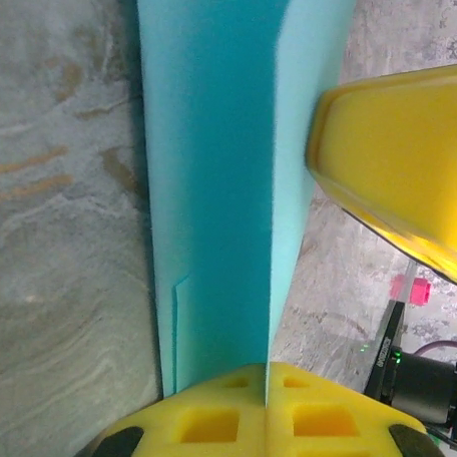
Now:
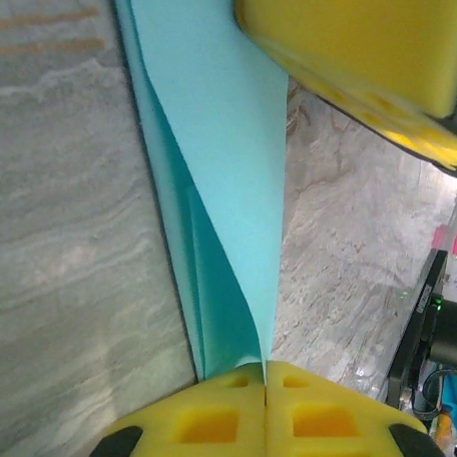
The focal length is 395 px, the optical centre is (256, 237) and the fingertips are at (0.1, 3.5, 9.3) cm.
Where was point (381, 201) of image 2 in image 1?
[341, 269]
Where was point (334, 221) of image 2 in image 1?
[296, 298]
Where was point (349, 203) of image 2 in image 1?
[311, 278]
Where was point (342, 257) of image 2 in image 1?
[305, 329]
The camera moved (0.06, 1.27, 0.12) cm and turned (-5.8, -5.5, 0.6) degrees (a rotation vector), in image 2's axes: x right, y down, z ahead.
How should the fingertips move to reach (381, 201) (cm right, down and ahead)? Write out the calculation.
In image 1: (341, 269)
Lens distortion: small
Corrected for the turn = (341, 269) rotated by (5.8, 5.5, -0.6) degrees = (381, 228)
Shift in y = 228 − 201 = 27 px
Pixels from centre = 228 − 237 = -9 px
Depth = (focal length × move down − pixels from centre × move ahead) ÷ shift = (395 × 1.27 − (-9) × 0.12) ÷ 27 = (501.65 − (-1.08)) ÷ 27 = 502.73 ÷ 27 = 18.6 cm
Right of the camera = (x − centre x) × depth ÷ focal length = (381 − 256) × 18.6 ÷ 395 = 5.9 cm
Down from the camera = (y − centre y) × depth ÷ focal length = (201 − 237) × 18.6 ÷ 395 = -1.7 cm
Offset = (right, down, depth) − fingertips = (5.9, -1.7, 18.6) − (0.1, 3.5, 9.3) = (5.8, -5.2, 9.3) cm
Would closing now pinch that exact spot? no
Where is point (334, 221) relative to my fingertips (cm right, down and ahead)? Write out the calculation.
In image 1: (296, 298)
Lens distortion: small
Corrected for the turn = (296, 298) rotated by (5.8, 5.5, -0.6) degrees = (335, 257)
Shift in y = 257 − 221 = 36 px
Pixels from centre = 257 − 237 = 20 px
Depth = (focal length × move down − pixels from centre × move ahead) ÷ shift = (395 × 1.27 − 20 × 0.12) ÷ 36 = (501.65 − 2.4) ÷ 36 = 499.25 ÷ 36 = 13.9 cm
Right of the camera = (x − centre x) × depth ÷ focal length = (334 − 256) × 13.9 ÷ 395 = 2.7 cm
Down from the camera = (y − centre y) × depth ÷ focal length = (221 − 237) × 13.9 ÷ 395 = -0.6 cm
Offset = (right, down, depth) − fingertips = (2.7, -0.6, 13.9) − (0.1, 3.5, 9.3) = (2.6, -4.1, 4.6) cm
Would closing now pinch that exact spot? no
